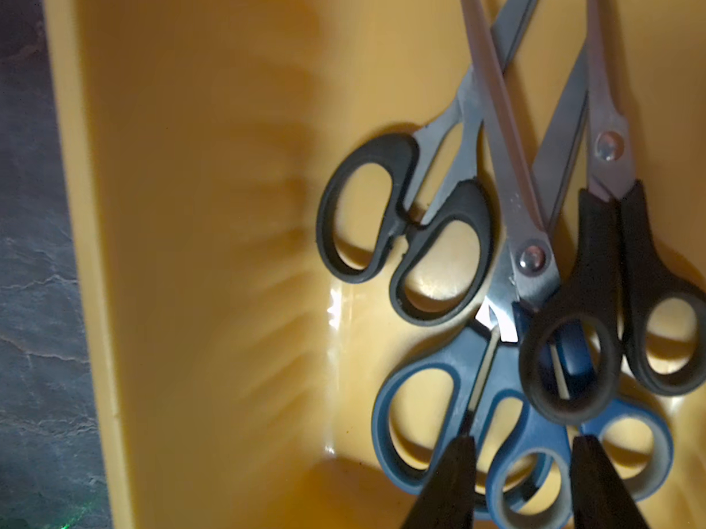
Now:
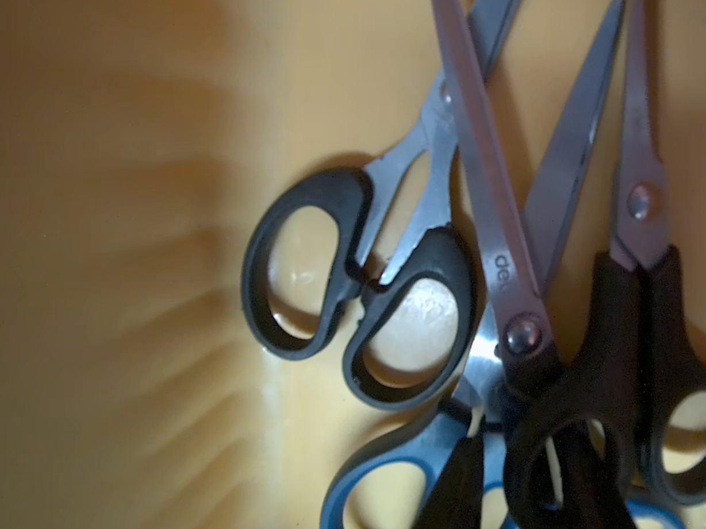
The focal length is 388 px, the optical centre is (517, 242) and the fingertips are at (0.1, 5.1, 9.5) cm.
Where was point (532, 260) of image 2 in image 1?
[537, 200]
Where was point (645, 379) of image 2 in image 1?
[626, 291]
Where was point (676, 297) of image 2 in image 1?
[643, 220]
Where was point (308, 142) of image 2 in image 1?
[371, 115]
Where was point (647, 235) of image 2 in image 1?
[615, 172]
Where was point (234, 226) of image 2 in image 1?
[314, 178]
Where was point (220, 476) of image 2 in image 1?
[293, 379]
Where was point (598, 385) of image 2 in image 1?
[586, 292]
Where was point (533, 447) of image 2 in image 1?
[538, 341]
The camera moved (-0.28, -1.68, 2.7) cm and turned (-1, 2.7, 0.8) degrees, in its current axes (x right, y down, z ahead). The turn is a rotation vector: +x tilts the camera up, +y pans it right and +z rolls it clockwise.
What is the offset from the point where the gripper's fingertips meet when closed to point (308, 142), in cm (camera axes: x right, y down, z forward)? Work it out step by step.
Match in image 1: (371, 115)
Lens distortion: small
With the camera's turn undone = (371, 115) rotated by (1, -2.7, -0.8) degrees = (347, 107)
Disparity in x = 347 − 308 = 39 px
Pixels from centre = 347 − 517 = -170 px
Depth = (focal length × move right − pixels from centre × move ahead) / disparity = (388 × (-0.28) − (-170) × 2.7) / 39 = (-108.64 − (-459)) / 39 = 350.36 / 39 = 9.0 cm
Right of the camera = (x − centre x) × depth / focal length = (308 − 517) × 9.0 / 388 = -4.8 cm
Down from the camera = (y − centre y) × depth / focal length = (142 − 242) × 9.0 / 388 = -2.3 cm
Offset = (right, down, depth) − fingertips = (-4.8, -2.3, 9.0) − (0.1, 5.1, 9.5) = (-4.9, -7.4, -0.5) cm
Between the fingers? no
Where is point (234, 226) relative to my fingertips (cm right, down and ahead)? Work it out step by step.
Match in image 1: (314, 178)
Lens distortion: small
With the camera's turn undone = (314, 178) rotated by (1, -2.7, -0.8) degrees = (288, 172)
Disparity in x = 288 − 234 = 54 px
Pixels from centre = 288 − 517 = -229 px
Depth = (focal length × move right − pixels from centre × move ahead) / disparity = (388 × (-0.28) − (-229) × 2.7) / 54 = (-108.64 − (-618.3)) / 54 = 509.66 / 54 = 9.4 cm
Right of the camera = (x − centre x) × depth / focal length = (234 − 517) × 9.4 / 388 = -6.9 cm
Down from the camera = (y − centre y) × depth / focal length = (226 − 242) × 9.4 / 388 = -0.4 cm
Offset = (right, down, depth) − fingertips = (-6.9, -0.4, 9.4) − (0.1, 5.1, 9.5) = (-7.0, -5.5, -0.1) cm
Between the fingers? no
